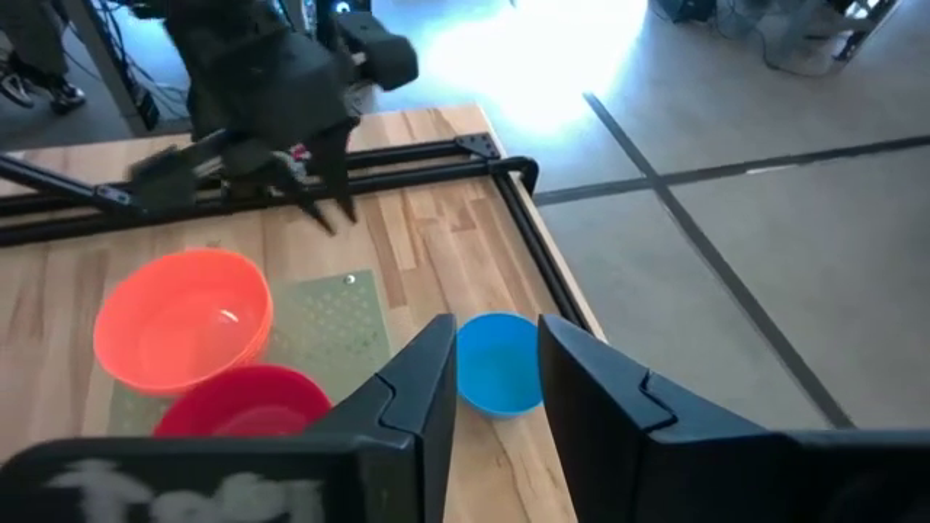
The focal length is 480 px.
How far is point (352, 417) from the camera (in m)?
0.06
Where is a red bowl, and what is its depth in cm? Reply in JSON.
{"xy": [259, 400], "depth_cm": 34.9}
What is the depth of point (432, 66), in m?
2.59
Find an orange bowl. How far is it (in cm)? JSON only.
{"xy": [182, 327], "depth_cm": 37.7}
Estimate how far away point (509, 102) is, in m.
2.43
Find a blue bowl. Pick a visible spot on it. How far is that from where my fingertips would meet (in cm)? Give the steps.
Where the fingertips would meet: pixel (508, 340), depth ≈ 10.9 cm
Blue bowl: pixel (496, 342), depth ≈ 56.6 cm
Forward = object depth - fingertip depth = 56.6 - 10.9 = 45.7 cm
Right of the fingertips ≈ 3.0 cm
Down from the fingertips ≈ 7.9 cm
Straight-line distance = √(forward² + right² + down²) = √(45.7² + 3.0² + 7.9²) = 46.5 cm
